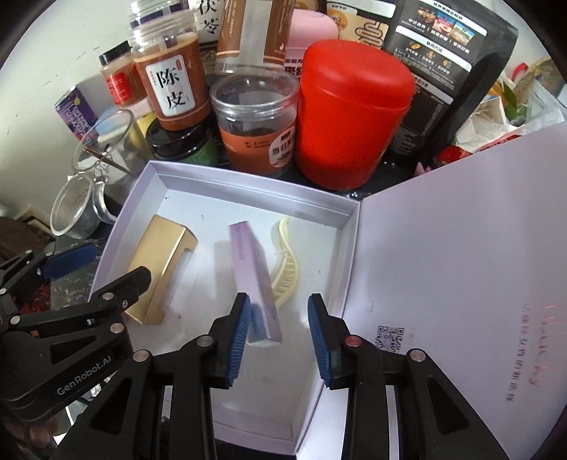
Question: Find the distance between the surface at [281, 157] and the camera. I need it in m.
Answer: Its depth is about 0.223 m.

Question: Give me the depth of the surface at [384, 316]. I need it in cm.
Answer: Approximately 11.3 cm.

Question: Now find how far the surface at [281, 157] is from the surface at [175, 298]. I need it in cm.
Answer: It comes to 18.5 cm.

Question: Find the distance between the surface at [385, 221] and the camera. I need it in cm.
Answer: Roughly 14.4 cm from the viewpoint.

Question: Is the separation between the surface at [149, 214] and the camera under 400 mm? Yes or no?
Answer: yes

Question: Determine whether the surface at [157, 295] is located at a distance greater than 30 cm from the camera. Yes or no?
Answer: no

